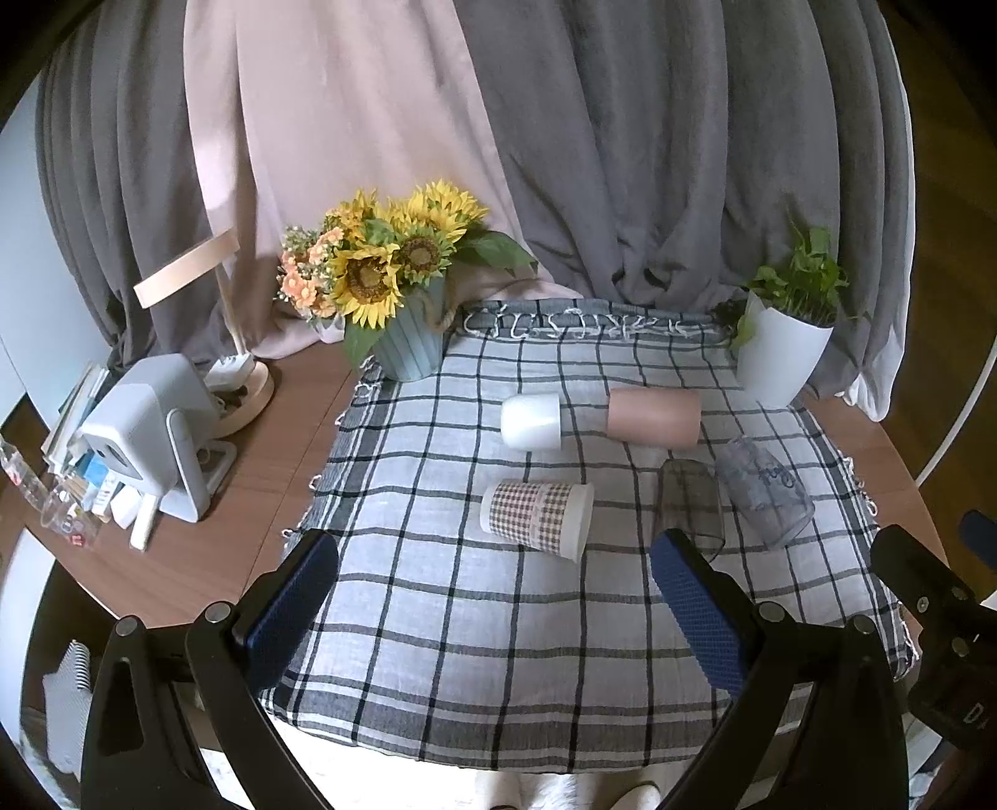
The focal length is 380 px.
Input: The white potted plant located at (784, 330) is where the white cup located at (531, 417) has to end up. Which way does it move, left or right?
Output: Right.
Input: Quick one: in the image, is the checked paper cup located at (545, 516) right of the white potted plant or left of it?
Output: Left.
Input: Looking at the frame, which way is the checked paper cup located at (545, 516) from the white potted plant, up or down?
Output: Down.
